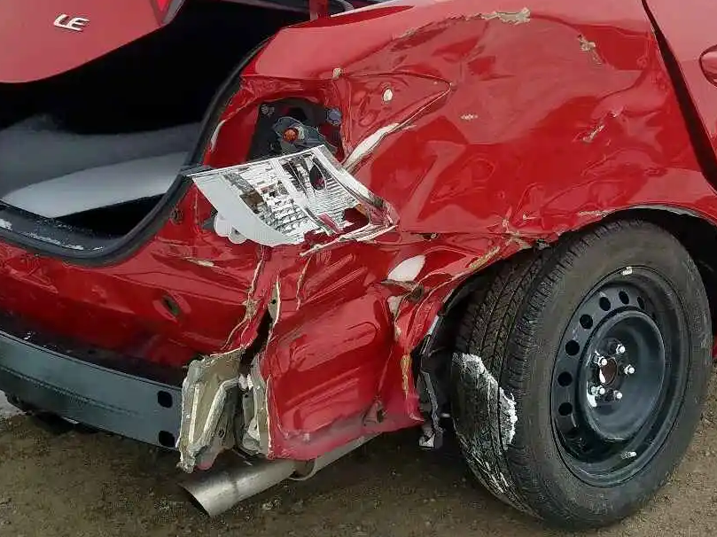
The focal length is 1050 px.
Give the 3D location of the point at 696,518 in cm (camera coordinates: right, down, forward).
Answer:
(84, 62, 260)

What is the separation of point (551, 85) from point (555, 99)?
3cm

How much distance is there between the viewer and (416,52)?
1832 millimetres

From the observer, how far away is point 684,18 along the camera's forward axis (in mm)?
2274

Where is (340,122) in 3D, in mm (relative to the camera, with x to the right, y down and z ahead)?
(-29, -248, 1778)

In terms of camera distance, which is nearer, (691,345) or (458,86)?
(458,86)

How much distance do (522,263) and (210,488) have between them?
2.54ft

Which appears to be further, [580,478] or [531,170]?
[580,478]

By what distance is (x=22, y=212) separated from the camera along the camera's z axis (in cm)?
232

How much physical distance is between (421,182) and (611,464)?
102 cm

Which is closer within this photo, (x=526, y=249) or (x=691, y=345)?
(x=526, y=249)

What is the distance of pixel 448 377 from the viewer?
2274 mm

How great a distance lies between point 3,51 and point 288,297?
24.6 inches

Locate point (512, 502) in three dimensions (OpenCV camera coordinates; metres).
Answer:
(0.35, 0.53, 2.38)

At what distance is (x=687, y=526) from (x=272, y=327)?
4.26 ft

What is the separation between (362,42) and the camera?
178cm

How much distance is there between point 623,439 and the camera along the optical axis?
2516 millimetres

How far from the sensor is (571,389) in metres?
2.35

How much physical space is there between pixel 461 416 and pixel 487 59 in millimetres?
779

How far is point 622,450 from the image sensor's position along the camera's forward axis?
2555 mm

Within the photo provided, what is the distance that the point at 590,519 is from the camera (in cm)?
245
